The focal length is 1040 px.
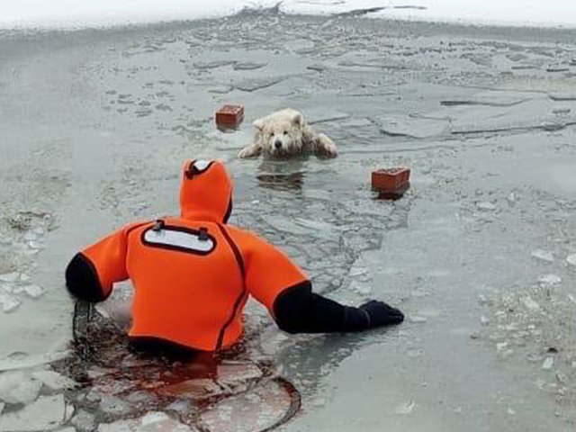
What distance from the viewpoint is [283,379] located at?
445 centimetres

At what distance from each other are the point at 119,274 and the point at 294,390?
3.45ft

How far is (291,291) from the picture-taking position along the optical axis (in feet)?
14.8

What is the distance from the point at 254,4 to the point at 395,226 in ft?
35.4

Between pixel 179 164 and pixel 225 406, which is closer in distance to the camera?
pixel 225 406

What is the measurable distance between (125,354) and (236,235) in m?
0.73

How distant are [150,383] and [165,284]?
0.43m

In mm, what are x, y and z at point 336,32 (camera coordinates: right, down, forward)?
(644, -2449, 13898)

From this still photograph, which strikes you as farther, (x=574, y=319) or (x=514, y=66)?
(x=514, y=66)

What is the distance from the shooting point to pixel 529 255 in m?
5.80

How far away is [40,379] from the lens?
440 centimetres

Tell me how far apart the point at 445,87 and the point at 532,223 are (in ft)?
13.9

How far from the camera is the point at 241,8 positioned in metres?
16.2

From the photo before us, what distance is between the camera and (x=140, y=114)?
9227mm

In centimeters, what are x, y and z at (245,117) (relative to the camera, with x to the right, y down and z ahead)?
(-38, -89, 934)

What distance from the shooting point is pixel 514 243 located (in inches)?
237

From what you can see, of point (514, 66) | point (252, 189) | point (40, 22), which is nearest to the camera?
point (252, 189)

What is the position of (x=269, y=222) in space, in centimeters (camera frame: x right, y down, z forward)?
(-11, 4, 644)

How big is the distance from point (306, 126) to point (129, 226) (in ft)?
11.9

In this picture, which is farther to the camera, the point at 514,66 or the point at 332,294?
the point at 514,66

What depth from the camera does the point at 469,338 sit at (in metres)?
4.79

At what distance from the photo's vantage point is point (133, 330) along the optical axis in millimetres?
4617

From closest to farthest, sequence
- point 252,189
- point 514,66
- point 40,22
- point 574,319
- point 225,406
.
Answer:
1. point 225,406
2. point 574,319
3. point 252,189
4. point 514,66
5. point 40,22
